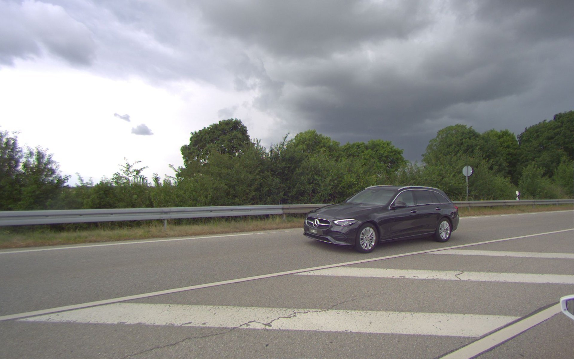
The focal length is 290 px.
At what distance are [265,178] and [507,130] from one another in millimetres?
55428

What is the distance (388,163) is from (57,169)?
43005mm

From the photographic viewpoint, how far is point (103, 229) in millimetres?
8754

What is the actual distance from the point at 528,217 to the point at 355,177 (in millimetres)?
8280

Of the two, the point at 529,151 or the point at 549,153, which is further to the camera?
the point at 529,151

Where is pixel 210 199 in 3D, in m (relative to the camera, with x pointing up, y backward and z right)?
(-0.64, -11.31, -3.03)

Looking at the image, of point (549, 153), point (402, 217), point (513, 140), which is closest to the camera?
point (402, 217)

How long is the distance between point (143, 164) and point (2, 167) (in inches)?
148

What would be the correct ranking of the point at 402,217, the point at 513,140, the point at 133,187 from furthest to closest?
the point at 513,140
the point at 133,187
the point at 402,217

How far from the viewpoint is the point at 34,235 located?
6.87 meters

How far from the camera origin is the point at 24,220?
680 cm

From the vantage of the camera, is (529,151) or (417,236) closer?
(417,236)

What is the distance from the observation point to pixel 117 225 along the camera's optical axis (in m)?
9.66

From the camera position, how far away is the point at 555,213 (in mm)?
16190

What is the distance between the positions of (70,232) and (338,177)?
10458 millimetres

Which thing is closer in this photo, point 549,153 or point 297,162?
point 297,162

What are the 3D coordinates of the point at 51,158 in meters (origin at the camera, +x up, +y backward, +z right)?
(0.68, -9.06, -7.31)

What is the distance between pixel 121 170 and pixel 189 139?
21.9 m

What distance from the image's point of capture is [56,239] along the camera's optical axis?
6807mm

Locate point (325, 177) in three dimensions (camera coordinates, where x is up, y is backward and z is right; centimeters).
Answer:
(18, -1314, 163)

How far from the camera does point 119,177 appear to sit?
32.7ft

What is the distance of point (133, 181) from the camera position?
10.2m

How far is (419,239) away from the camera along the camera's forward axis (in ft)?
25.9
